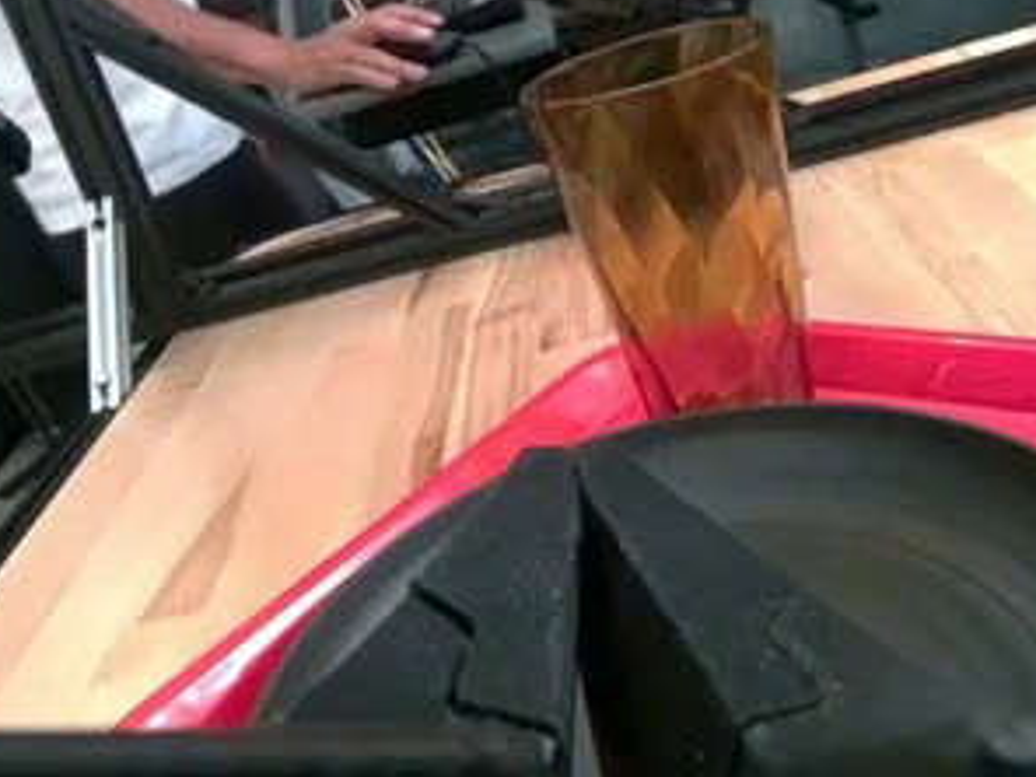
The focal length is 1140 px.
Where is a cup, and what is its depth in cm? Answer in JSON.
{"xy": [656, 120], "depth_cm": 39.9}
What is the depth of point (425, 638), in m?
0.067
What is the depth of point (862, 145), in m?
0.733
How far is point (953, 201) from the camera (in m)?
0.617
